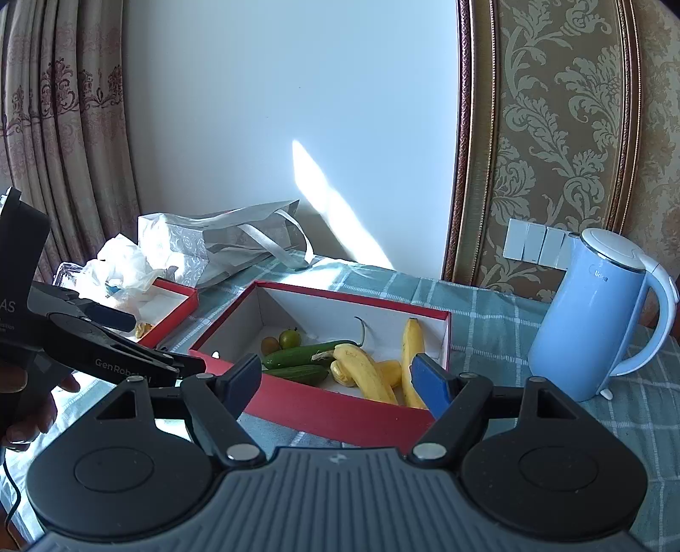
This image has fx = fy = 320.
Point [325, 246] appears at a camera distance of 93 centimetres.
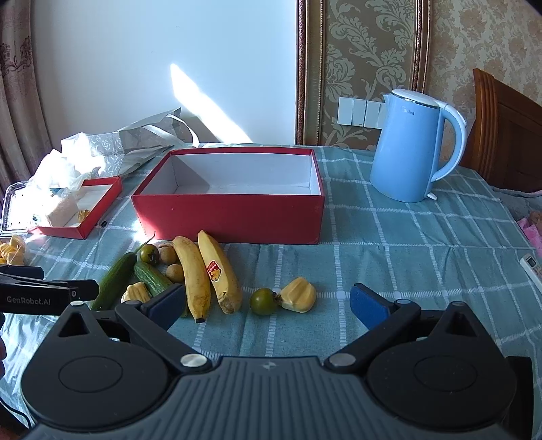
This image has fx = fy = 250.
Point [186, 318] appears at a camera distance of 31 centimetres.
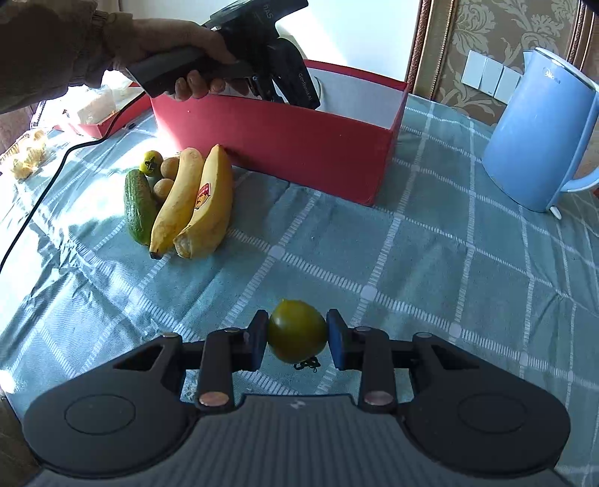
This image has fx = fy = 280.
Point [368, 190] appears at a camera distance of 28 centimetres.
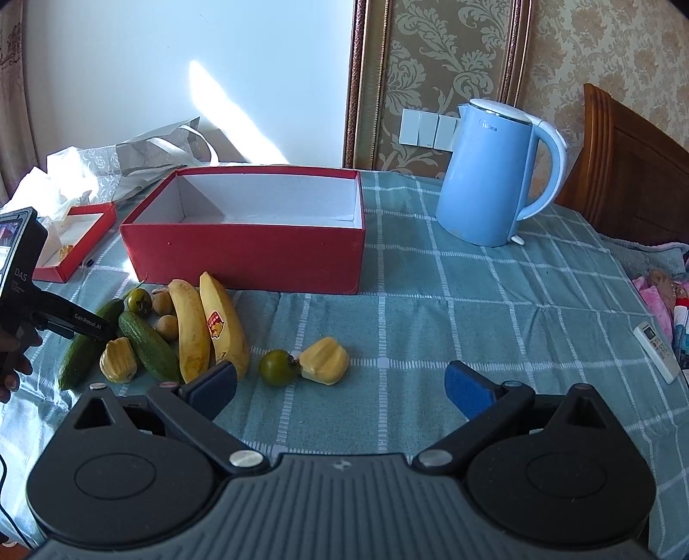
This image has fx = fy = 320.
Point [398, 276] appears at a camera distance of 44 centimetres.
